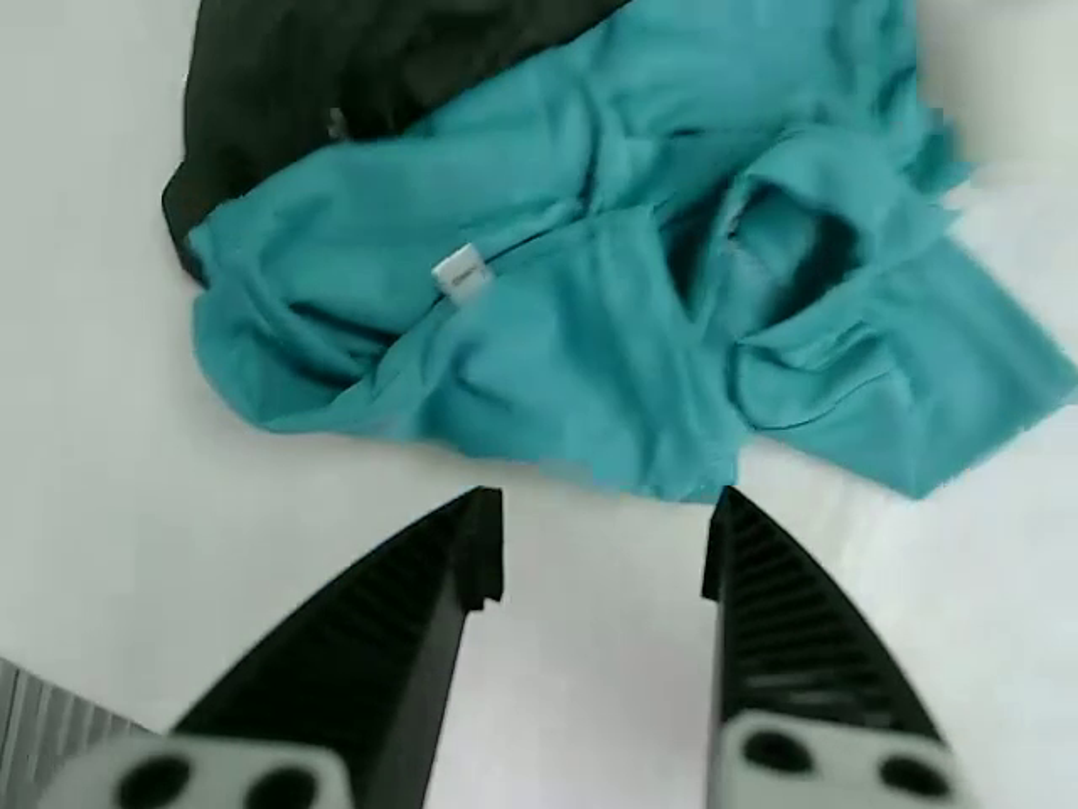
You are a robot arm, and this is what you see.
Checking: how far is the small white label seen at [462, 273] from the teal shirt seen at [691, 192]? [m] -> 0.071
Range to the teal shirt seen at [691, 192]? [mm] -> 223
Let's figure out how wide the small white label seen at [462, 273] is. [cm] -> 1.5
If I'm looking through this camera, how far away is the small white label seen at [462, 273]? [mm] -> 228
